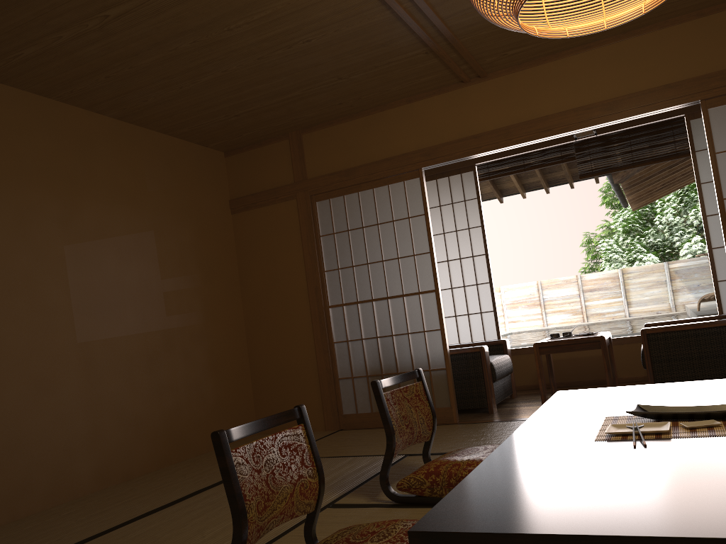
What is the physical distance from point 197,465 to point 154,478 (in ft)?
1.07

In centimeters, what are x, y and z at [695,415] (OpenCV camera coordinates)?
(105, 41, 198)

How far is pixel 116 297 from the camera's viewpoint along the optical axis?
14.0ft

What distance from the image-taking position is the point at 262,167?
17.8 ft

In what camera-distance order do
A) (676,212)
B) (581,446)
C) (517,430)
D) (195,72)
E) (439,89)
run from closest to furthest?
(581,446) < (517,430) < (195,72) < (439,89) < (676,212)

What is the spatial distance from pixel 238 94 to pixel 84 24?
1.28m

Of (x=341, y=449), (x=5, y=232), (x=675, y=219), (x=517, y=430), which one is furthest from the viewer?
(x=675, y=219)

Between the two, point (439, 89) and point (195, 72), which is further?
point (439, 89)

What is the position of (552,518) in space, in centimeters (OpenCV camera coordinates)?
(38, 47, 125)

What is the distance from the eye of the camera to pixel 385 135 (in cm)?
492

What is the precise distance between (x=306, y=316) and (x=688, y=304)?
27.4 feet

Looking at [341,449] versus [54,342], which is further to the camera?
[341,449]

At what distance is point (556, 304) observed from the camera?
11.9m

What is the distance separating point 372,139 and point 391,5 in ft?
5.38

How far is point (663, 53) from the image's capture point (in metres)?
4.07

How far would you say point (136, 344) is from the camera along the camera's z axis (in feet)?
14.3

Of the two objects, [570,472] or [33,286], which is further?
[33,286]

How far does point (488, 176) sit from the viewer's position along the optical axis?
20.8 feet

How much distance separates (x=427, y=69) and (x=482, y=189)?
3620 mm

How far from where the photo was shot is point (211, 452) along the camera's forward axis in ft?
15.7

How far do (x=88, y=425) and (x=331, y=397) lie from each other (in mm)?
1874

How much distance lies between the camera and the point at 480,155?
4.63 metres

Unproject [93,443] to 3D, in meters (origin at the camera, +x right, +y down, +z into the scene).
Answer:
(-1.68, 1.00, 3.93)
